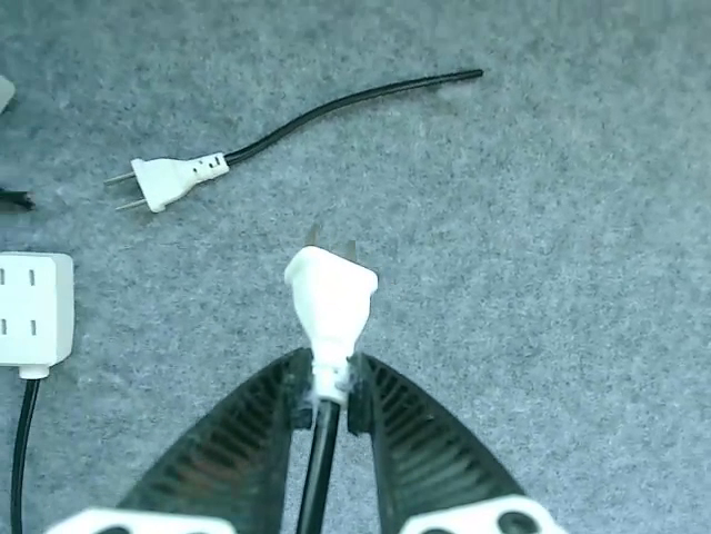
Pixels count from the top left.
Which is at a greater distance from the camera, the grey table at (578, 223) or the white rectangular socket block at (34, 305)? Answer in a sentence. Comparing the white rectangular socket block at (34, 305) and the grey table at (578, 223), the more distant object is the grey table.
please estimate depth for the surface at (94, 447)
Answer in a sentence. From where the picture was taken, the surface at (94, 447) is about 24.1 cm away.
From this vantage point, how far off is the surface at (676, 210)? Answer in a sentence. The surface at (676, 210) sits 26.3 cm from the camera.
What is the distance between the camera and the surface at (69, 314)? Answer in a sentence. From the lens, the surface at (69, 314) is about 22.4 cm away.
